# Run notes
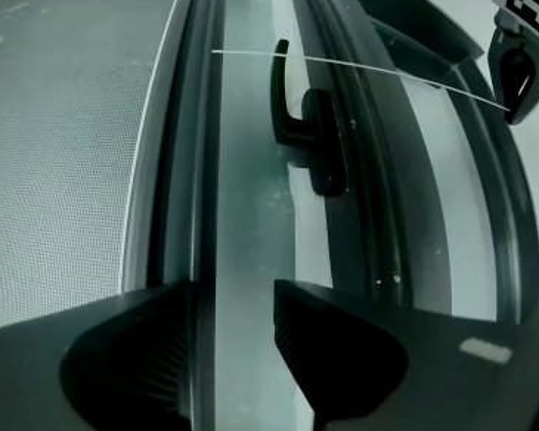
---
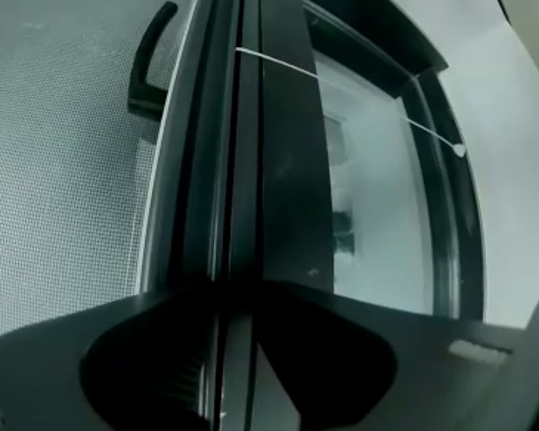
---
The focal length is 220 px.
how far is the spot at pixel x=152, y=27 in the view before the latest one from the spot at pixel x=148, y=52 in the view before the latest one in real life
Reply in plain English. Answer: roughly 5.5 cm
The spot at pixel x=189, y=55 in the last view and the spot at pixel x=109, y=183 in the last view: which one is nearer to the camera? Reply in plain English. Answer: The spot at pixel x=189, y=55 in the last view is closest.
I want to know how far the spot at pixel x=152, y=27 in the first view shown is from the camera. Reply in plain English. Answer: It's 20.6 cm away.
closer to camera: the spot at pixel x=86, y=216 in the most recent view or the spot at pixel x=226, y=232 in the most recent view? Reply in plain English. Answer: Should be the spot at pixel x=226, y=232 in the most recent view.
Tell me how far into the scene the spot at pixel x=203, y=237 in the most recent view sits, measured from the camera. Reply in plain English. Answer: The depth is 11.1 cm.
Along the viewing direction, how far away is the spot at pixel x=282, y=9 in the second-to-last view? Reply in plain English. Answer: Looks like 28.8 cm.
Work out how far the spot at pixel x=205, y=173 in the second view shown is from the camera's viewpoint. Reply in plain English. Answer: Maybe 11.2 cm.
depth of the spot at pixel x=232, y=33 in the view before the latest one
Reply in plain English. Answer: It's 25.2 cm away.
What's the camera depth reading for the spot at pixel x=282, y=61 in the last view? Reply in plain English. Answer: I'd estimate 14.0 cm.
